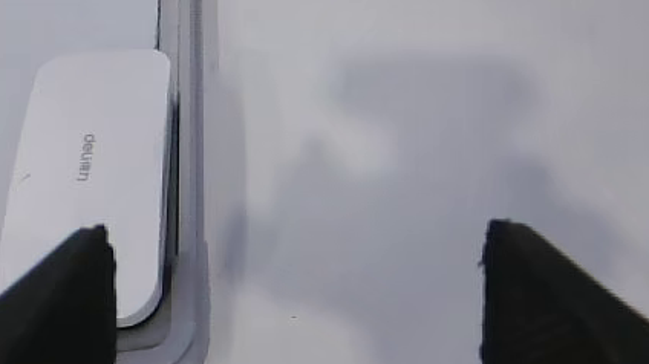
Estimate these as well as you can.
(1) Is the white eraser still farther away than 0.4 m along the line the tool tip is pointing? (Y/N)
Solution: N
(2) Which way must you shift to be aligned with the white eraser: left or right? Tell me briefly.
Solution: It's left for the white eraser.
